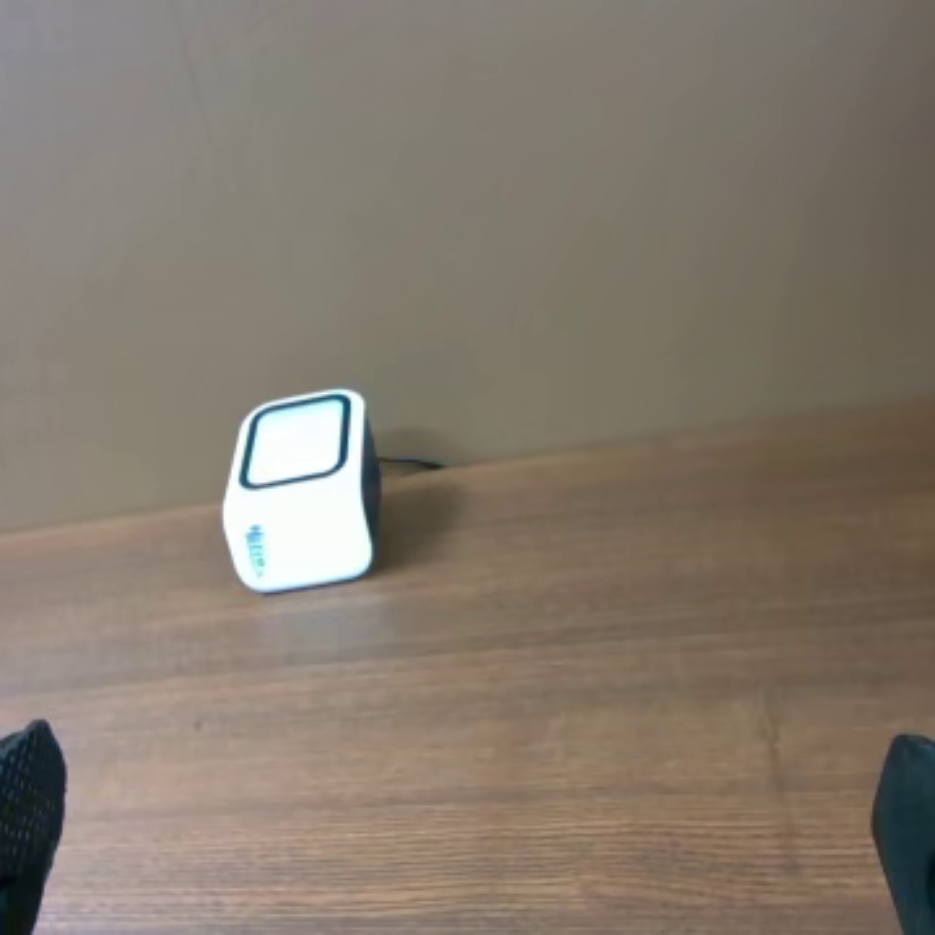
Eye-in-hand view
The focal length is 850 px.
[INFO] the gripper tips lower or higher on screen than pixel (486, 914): higher
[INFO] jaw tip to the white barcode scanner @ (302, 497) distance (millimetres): 429
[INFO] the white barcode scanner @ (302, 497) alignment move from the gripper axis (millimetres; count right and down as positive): -104, 159
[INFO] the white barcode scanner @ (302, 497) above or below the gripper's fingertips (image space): above
